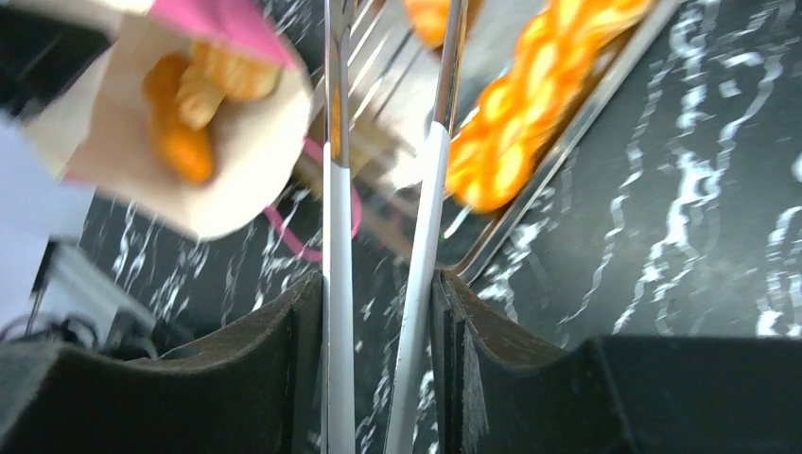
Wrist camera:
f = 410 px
**Question:** Report fingertip-to-paper bag at (87, 132) range.
1: 29.6 cm 2: 14.7 cm 3: 7.3 cm 4: 3.6 cm
**Answer:** 1

**Question:** What is the forward (approach-axis) distance from the jaw tips to the metal tray at (393, 66)?
1: 13.5 cm 2: 6.3 cm 3: 2.9 cm 4: 29.0 cm
**Answer:** 4

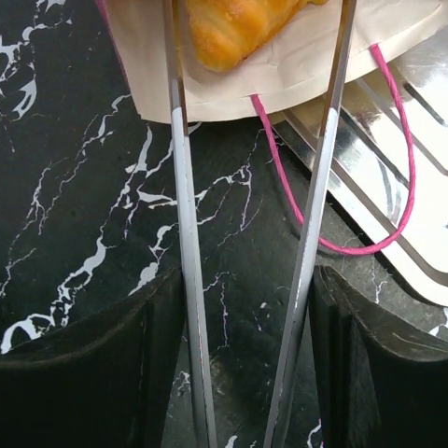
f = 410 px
**Question:** Report fingertip-to-golden croissant at (235, 25) range.
1: 12.2 cm 2: 45.9 cm 3: 23.7 cm 4: 6.3 cm
**Answer:** 1

**Question:** What is the forward (approach-axis) distance from the jaw tips to the paper bag at (285, 72)?
1: 13.3 cm 2: 26.3 cm
**Answer:** 1

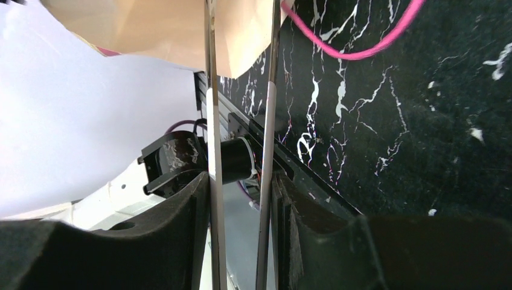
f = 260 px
**Question:** Report fingertip-to-bag at (153, 28) range.
1: 28.4 cm 2: 10.2 cm 3: 14.3 cm 4: 20.2 cm
**Answer:** 3

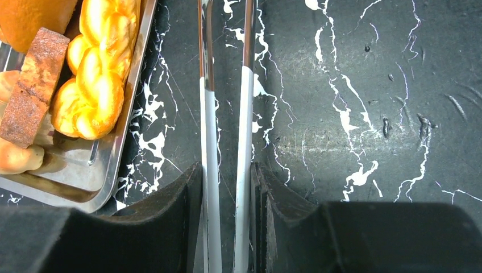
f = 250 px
**Question:** Report fingertip-to-metal tray at (74, 180) range.
1: 17.9 cm 2: 28.2 cm
**Answer:** 1

